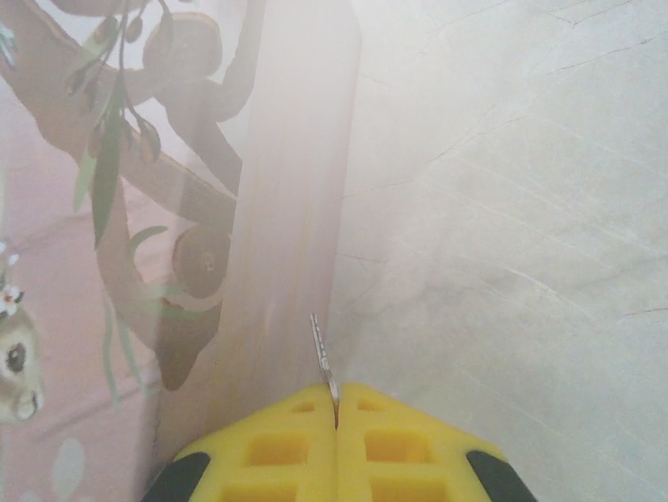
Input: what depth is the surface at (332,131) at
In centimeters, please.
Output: About 12.9 cm
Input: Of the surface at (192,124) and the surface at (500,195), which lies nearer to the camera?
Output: The surface at (192,124)
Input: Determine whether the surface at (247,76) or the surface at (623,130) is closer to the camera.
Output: The surface at (247,76)
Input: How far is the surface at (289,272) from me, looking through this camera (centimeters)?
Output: About 10.8 cm
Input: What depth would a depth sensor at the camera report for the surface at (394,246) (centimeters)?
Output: About 13.7 cm
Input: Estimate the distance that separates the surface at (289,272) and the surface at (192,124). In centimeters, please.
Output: About 5.1 cm
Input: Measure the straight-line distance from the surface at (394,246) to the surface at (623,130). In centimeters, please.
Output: About 7.5 cm
